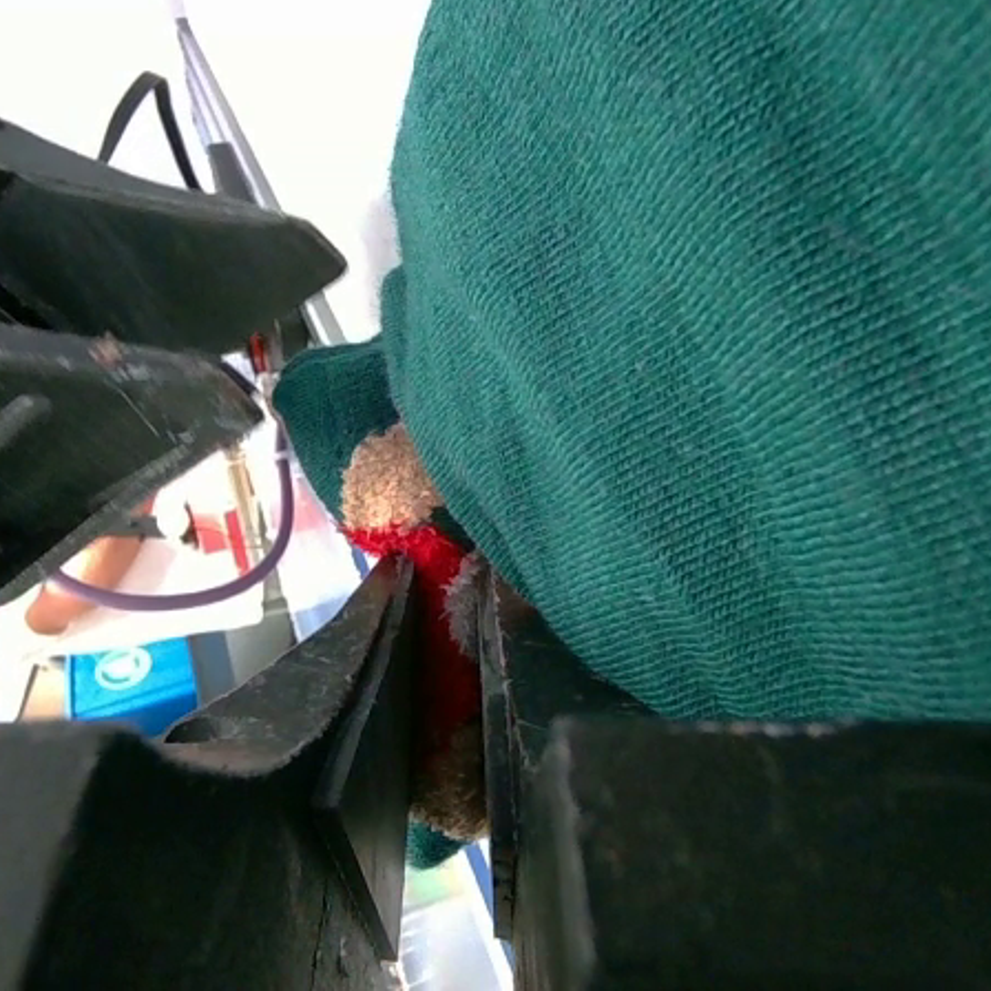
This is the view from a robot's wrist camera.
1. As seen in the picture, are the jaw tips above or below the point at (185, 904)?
above
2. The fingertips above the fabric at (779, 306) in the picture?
no
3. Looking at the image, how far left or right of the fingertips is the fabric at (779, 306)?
2.6 cm right
